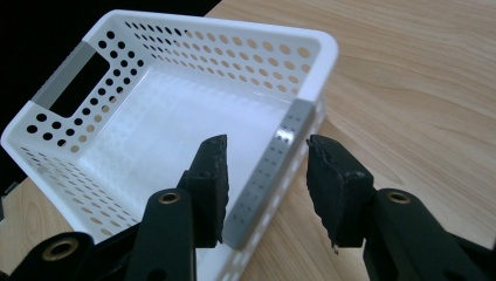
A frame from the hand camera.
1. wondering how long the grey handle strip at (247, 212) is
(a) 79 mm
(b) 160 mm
(a) 79 mm
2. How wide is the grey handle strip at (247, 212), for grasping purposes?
12 mm
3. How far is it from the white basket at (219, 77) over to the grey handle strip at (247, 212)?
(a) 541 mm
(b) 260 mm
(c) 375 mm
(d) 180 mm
(d) 180 mm
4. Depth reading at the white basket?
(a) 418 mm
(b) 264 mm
(b) 264 mm
